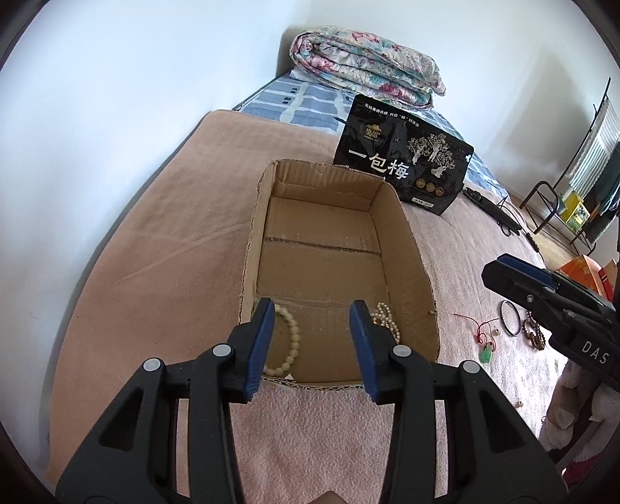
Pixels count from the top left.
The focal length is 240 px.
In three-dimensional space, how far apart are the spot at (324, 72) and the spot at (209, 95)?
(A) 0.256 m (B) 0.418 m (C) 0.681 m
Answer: C
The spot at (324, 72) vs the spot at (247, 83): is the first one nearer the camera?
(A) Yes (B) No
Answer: B
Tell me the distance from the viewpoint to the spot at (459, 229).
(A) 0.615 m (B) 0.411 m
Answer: B
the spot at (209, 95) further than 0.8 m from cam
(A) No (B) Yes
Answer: A
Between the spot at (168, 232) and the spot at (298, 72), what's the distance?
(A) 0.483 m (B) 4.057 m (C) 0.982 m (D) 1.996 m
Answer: C
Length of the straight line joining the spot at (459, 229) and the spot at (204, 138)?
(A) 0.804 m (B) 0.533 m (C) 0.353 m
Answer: B
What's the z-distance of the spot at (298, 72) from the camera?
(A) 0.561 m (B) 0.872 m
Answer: B
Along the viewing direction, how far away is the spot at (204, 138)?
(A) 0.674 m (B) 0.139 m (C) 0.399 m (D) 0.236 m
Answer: C
